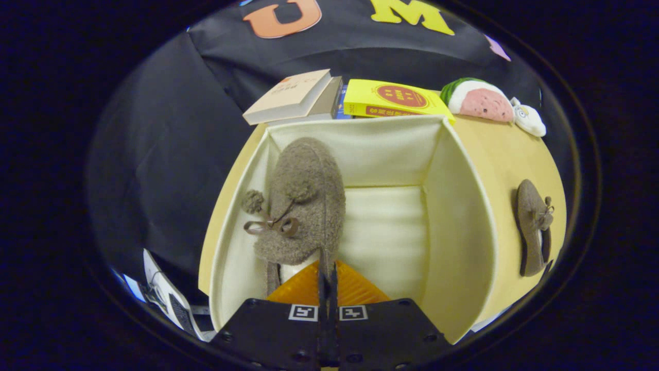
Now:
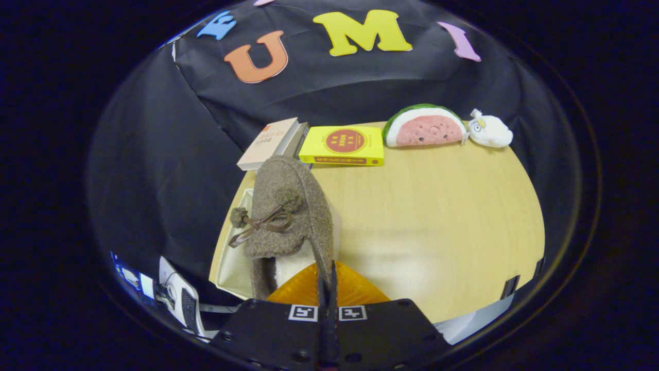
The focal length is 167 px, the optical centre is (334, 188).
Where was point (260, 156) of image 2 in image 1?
[280, 103]
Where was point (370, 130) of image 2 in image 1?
[426, 92]
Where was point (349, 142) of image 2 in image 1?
[408, 98]
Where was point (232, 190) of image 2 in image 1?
[228, 164]
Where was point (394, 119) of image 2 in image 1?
[455, 85]
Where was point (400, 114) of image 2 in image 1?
[461, 81]
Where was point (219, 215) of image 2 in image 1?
[211, 197]
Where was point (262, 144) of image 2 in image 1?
[282, 91]
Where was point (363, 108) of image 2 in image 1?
[402, 74]
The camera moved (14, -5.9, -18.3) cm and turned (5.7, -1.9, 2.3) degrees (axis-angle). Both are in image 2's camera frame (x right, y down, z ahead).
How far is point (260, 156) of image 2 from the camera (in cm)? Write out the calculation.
In image 1: (280, 103)
Lens distortion: too large to triangulate
Depth ≈ 50.3 cm
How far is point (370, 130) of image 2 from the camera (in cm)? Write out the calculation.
In image 1: (426, 92)
Lens distortion: too large to triangulate
Depth ≈ 55.8 cm
